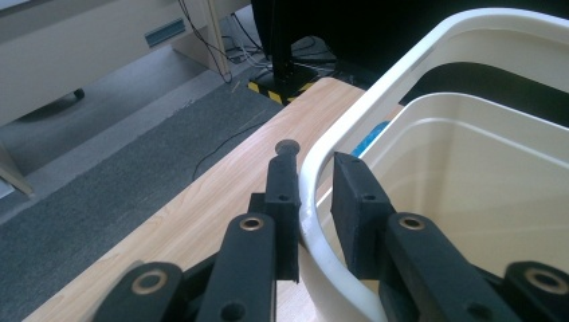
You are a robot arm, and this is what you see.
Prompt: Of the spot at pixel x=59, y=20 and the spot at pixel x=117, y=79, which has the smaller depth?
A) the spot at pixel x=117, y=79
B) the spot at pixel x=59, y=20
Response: B) the spot at pixel x=59, y=20

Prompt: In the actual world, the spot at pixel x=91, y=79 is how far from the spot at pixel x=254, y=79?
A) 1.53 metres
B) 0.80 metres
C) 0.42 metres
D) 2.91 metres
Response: B) 0.80 metres

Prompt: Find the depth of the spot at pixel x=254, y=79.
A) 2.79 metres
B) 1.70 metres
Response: B) 1.70 metres

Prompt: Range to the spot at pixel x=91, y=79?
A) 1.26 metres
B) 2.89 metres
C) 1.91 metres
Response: A) 1.26 metres

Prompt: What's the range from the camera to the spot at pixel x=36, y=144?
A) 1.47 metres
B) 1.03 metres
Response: A) 1.47 metres

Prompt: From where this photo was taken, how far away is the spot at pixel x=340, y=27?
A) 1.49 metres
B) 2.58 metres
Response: A) 1.49 metres

